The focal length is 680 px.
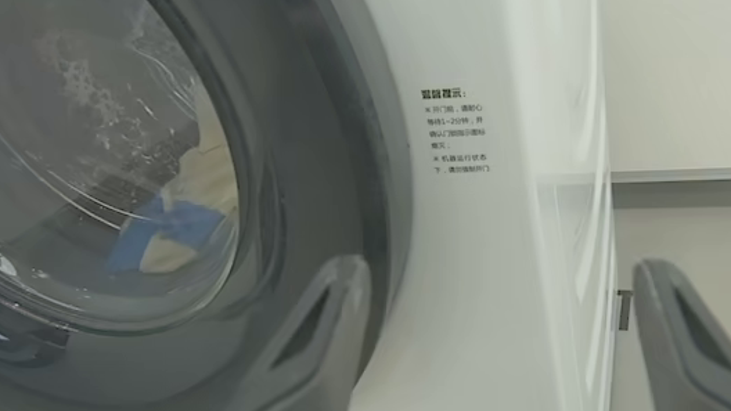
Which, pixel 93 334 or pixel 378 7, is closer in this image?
pixel 378 7

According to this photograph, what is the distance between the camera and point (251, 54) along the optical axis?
0.304 meters

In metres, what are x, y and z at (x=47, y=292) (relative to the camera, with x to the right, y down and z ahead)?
(-0.211, 0.059, 0.493)

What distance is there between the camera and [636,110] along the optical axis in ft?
2.785

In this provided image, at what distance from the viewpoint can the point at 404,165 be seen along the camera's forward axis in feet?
1.051

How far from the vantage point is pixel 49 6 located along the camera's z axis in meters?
0.395

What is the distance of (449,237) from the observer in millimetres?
343

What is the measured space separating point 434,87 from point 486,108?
0.025 meters

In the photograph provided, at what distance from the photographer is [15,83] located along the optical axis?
438 millimetres

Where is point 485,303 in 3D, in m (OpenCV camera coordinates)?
(0.063, 0.052, 0.358)

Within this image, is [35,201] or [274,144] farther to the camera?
[35,201]

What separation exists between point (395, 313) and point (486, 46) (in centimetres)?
16.3

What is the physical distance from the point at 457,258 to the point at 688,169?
25.56 inches

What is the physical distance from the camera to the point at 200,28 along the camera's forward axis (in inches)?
12.25

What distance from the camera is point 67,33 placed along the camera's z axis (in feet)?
1.317

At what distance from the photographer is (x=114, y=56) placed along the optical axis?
0.399m

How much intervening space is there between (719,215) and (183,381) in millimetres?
766

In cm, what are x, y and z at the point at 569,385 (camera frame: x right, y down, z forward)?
(12.1, 10.8, 39.6)

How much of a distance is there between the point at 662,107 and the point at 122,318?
0.677 metres

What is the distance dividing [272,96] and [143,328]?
224 mm
